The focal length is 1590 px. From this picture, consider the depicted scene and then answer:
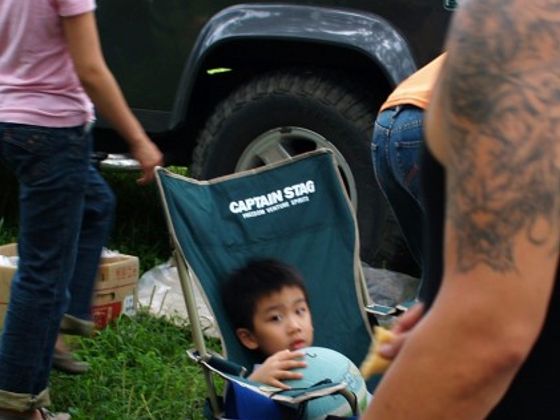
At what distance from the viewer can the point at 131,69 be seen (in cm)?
676

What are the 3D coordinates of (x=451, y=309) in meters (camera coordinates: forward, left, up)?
(1.74, -0.19, -0.11)

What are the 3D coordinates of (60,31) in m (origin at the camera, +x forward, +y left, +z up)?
(5.12, 0.70, 0.57)

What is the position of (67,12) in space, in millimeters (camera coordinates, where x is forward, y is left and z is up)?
(5033, 667, 617)

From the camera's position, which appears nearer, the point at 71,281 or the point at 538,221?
the point at 538,221

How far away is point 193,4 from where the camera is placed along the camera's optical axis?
662cm

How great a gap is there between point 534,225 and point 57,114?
3.59 meters

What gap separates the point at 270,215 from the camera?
5.00 m

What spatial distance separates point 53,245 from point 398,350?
10.5 ft

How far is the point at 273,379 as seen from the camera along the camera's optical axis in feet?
14.4

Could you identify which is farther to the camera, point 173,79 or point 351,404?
point 173,79

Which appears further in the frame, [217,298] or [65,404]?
[65,404]

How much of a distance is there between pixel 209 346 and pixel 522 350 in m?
3.90

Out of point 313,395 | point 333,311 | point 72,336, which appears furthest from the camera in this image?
point 72,336

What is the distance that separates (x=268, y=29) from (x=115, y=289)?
1200 mm

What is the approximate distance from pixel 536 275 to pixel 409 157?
2.59 metres

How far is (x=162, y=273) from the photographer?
663 centimetres

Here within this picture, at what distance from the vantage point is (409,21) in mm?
6269

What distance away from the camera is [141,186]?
8.20m

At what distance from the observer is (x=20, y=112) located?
16.8 ft

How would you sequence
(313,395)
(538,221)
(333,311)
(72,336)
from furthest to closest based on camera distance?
(72,336), (333,311), (313,395), (538,221)

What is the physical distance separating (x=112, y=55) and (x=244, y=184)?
6.48ft

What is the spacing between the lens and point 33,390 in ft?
17.4
